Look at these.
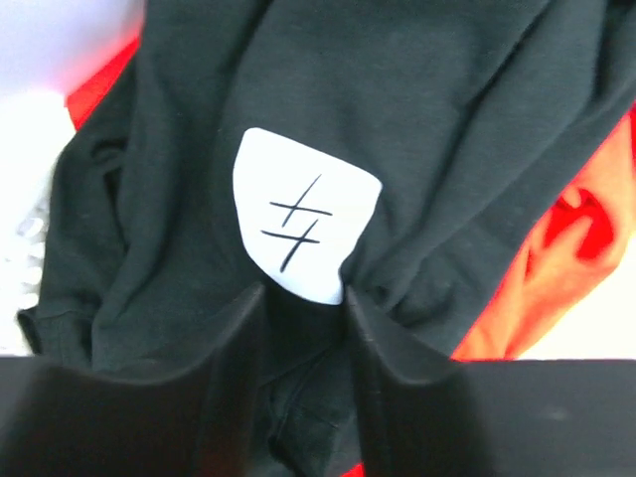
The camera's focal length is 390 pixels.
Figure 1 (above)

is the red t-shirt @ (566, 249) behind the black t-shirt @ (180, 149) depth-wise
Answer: Yes.
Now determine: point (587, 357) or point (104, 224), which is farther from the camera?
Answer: Point (587, 357).
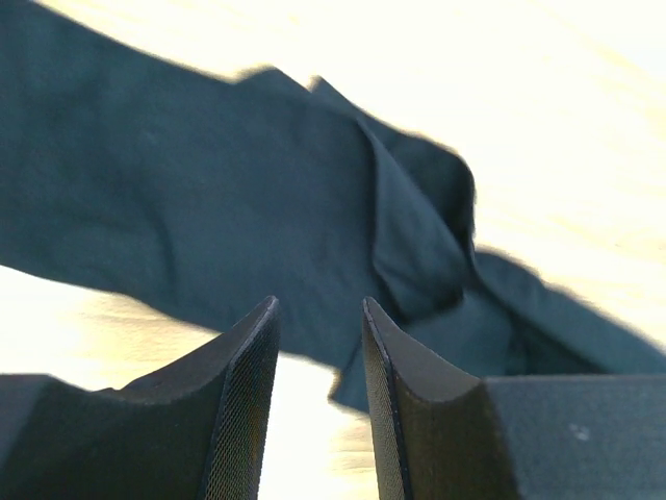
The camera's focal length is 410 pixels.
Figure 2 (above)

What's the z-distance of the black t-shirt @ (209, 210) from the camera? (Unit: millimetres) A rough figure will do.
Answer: 277 millimeters.
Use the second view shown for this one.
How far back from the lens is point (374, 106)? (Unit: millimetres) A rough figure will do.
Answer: 341 millimeters.
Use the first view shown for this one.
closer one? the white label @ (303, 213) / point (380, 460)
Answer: Point (380, 460).
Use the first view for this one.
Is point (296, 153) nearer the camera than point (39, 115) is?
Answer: Yes.
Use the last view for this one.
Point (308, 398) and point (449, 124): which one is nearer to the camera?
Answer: Point (308, 398).
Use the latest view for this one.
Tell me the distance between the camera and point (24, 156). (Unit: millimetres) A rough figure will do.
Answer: 231 millimeters.
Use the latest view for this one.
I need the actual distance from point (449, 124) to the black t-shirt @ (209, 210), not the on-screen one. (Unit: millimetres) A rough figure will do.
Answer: 235 millimeters.
